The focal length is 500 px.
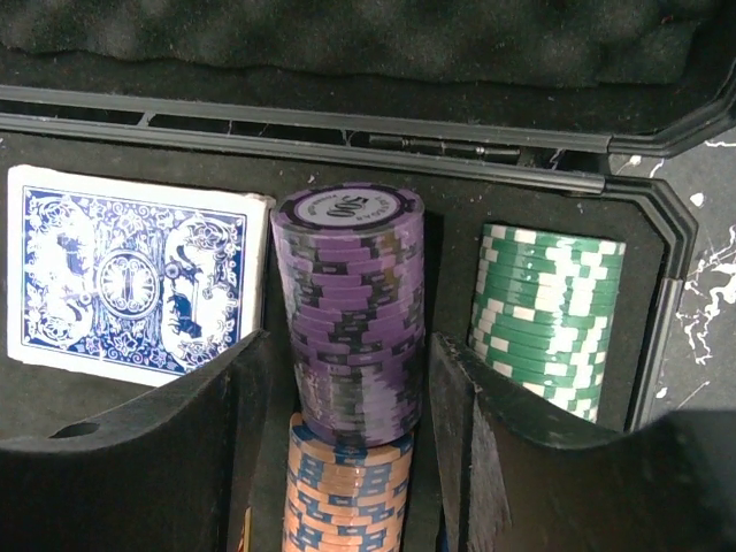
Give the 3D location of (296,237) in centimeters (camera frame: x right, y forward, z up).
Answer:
(-1.7, 12.0, 0.9)

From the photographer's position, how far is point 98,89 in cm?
15.4

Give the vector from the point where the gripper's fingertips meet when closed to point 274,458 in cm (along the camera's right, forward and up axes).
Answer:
(-2.5, 1.7, -4.2)

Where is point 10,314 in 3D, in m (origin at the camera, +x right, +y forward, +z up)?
(-0.122, 0.169, -0.013)

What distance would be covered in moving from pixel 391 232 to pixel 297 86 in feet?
0.202

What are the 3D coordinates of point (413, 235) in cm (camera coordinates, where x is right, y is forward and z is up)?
(1.1, 12.5, 1.0)

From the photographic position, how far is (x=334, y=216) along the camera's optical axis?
4.95 inches

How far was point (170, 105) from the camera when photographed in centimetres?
15.0

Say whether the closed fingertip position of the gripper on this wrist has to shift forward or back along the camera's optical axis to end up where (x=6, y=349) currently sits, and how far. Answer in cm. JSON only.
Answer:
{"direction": "forward", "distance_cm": 2.9}

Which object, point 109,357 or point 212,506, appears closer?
point 212,506

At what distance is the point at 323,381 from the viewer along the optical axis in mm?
137

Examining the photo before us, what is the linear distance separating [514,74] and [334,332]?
8.9 centimetres

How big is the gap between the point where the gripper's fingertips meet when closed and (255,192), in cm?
5.3

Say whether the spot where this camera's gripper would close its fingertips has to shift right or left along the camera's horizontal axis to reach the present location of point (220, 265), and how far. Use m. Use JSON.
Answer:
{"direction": "left", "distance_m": 0.039}

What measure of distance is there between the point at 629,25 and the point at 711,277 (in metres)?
0.105

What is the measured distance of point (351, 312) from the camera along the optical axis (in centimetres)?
12.5

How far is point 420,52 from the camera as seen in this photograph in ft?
0.464

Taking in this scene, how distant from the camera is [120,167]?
16.2 cm

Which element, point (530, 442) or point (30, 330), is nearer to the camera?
point (530, 442)

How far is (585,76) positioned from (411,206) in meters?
0.065

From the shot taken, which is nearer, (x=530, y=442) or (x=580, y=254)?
(x=530, y=442)

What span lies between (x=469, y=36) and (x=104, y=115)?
4.53 inches

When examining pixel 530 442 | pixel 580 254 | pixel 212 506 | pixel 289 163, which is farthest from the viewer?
pixel 289 163

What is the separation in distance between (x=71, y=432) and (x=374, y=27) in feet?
0.404

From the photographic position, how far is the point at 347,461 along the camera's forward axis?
0.143 meters

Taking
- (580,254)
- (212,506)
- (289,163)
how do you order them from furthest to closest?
(289,163) > (580,254) > (212,506)

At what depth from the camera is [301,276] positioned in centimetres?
12.5
